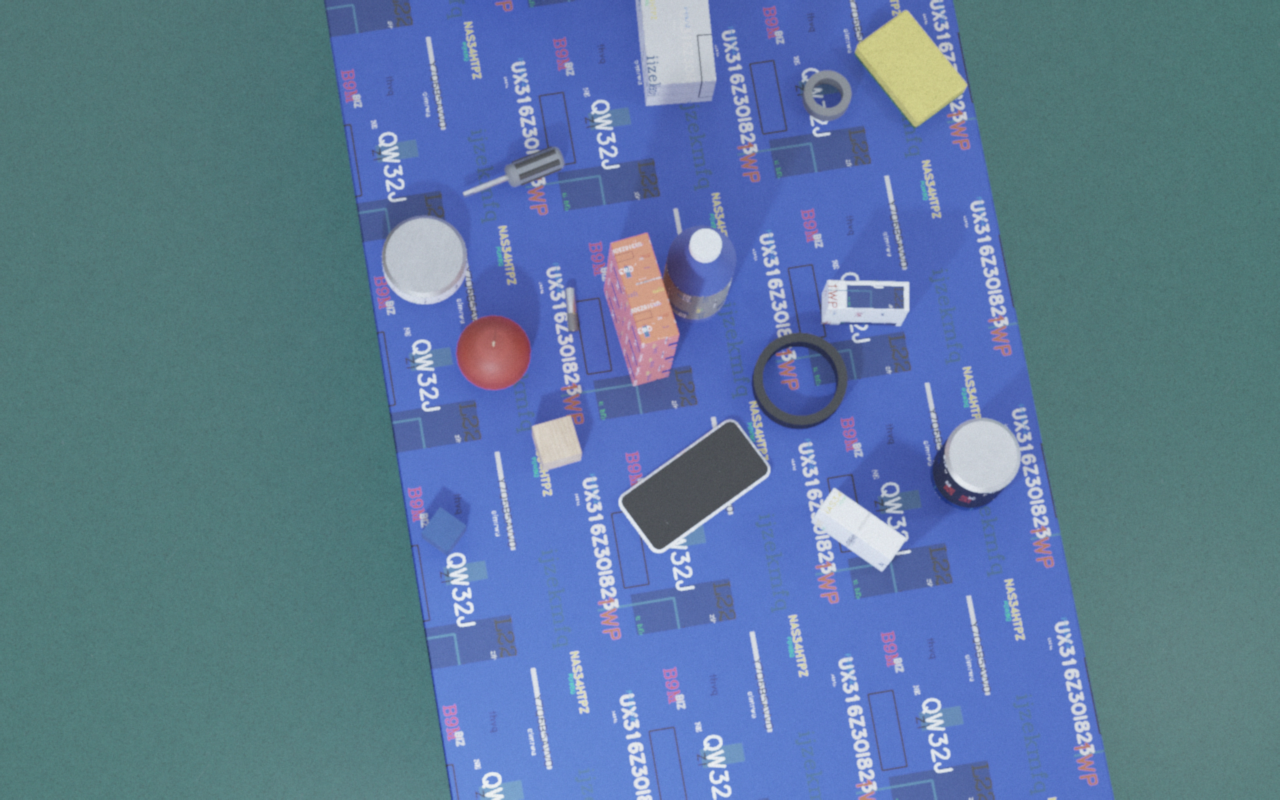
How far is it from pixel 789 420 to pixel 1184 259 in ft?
3.887

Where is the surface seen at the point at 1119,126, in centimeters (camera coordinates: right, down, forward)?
(64.3, -36.7, 410.1)

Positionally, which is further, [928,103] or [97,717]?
[97,717]

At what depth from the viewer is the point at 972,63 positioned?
13.484 ft

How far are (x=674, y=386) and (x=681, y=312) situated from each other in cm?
7.6

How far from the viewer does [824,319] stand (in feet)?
10.099

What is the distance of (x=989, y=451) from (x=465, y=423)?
0.523 m

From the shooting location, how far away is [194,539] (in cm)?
393.0

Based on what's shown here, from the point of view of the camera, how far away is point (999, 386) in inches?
121.80

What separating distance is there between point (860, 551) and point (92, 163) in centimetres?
144.4

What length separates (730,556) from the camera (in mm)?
3045

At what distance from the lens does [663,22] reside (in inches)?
121.41

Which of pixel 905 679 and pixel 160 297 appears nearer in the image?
pixel 905 679

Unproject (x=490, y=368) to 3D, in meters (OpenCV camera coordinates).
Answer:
(-0.147, -0.031, 3.010)

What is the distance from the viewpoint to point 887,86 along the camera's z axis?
3130 millimetres

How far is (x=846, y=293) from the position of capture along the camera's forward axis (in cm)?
303.5

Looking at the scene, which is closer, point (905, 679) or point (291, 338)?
point (905, 679)
